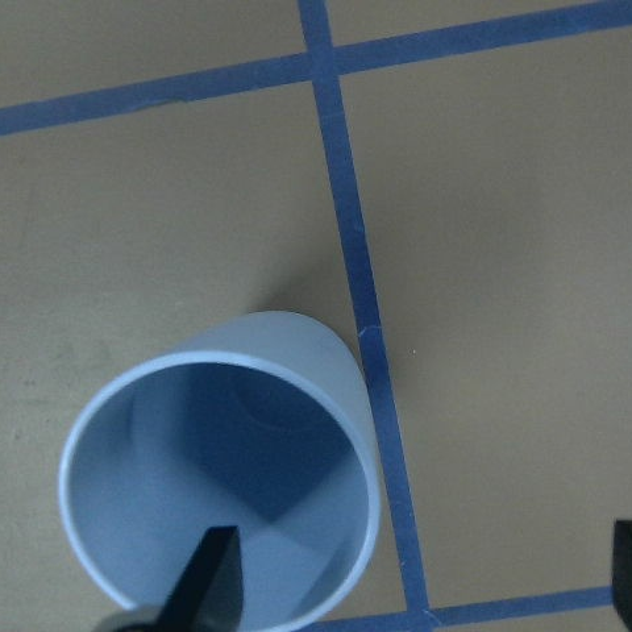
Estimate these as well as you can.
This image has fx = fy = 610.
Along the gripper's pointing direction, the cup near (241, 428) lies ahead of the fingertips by 3 inches.
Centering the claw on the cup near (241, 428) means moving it 3 inches left and 0 inches up.
